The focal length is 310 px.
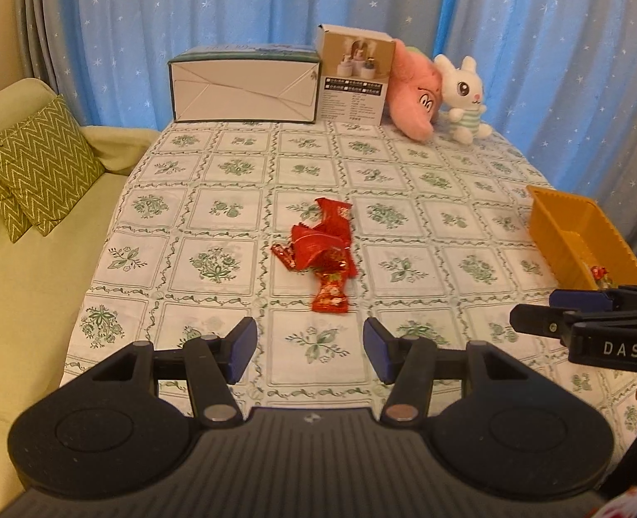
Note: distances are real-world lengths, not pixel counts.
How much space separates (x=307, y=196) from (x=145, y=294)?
0.230 meters

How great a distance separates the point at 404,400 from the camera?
6.6 centimetres

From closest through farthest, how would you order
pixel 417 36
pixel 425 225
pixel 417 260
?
pixel 417 260 → pixel 425 225 → pixel 417 36

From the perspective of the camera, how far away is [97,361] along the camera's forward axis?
21.5cm

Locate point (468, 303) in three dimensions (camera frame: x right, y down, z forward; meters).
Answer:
(0.164, 0.050, 0.310)

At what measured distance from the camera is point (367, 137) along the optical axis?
53.6 centimetres

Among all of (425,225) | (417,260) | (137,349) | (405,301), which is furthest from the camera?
(425,225)

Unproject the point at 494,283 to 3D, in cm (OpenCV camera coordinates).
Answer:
(21.4, 3.1, 33.3)

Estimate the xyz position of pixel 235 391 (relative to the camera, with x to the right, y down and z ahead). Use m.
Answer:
(-0.066, 0.106, 0.226)

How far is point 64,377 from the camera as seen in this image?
19.3cm

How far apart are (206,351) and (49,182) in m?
1.068

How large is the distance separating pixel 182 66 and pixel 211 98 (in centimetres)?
8.5

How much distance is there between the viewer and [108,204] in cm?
83.8

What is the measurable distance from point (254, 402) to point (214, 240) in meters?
0.183

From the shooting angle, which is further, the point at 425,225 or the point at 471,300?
the point at 425,225

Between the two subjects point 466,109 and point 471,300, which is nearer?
point 471,300

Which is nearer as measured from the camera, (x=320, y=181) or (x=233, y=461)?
(x=233, y=461)

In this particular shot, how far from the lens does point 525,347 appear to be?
27.5 cm

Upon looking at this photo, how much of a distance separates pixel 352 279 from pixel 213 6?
0.851 meters

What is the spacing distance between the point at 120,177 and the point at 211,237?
0.889 metres

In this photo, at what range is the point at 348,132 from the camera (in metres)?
0.538

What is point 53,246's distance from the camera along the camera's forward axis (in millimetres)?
690

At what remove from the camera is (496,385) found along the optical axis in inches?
2.56
